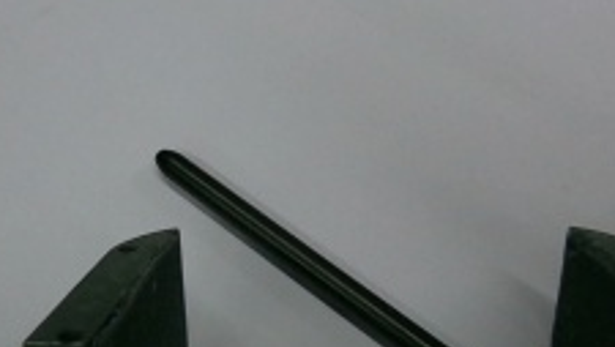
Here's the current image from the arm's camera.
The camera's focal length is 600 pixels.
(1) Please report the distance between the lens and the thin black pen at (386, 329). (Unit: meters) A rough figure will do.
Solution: 0.11 meters.
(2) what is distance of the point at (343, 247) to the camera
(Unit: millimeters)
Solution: 117 millimeters.
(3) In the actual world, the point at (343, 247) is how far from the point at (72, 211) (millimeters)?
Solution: 56 millimeters.
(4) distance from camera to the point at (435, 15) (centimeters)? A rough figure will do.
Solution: 15 centimeters.
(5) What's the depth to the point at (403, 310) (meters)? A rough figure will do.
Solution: 0.11 meters.
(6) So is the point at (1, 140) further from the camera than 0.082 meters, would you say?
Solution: Yes.
